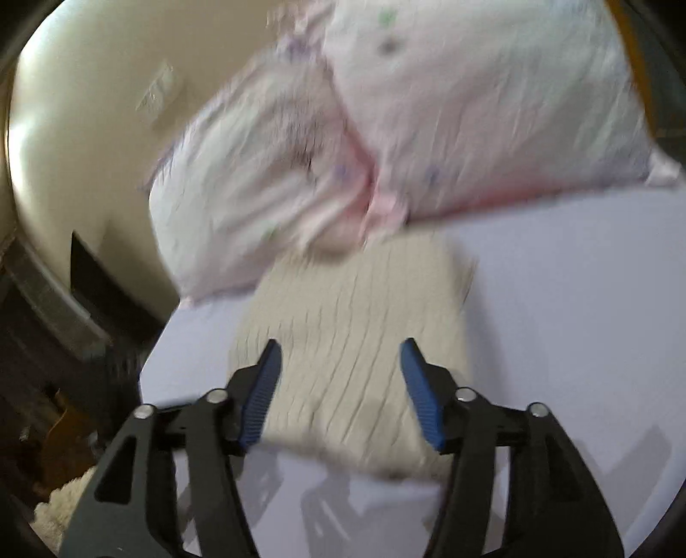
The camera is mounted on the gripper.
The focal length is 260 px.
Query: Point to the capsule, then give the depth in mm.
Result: No capsule visible
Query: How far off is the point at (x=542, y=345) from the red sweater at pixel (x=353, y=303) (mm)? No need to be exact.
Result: Not in frame
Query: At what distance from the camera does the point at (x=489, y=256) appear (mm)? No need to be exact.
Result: 237
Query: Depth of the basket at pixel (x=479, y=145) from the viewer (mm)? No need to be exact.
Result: Basket not visible
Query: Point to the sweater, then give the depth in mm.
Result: (x=356, y=351), 188 millimetres
